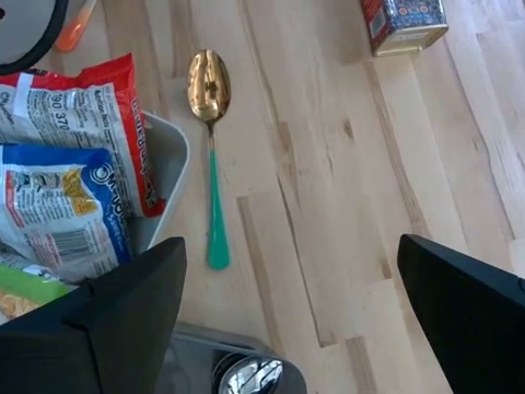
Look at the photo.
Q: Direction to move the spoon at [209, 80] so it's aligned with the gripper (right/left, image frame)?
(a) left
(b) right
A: b
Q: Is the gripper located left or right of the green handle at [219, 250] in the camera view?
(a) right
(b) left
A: a
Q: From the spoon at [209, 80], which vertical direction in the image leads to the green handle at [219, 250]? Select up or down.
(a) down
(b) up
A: a
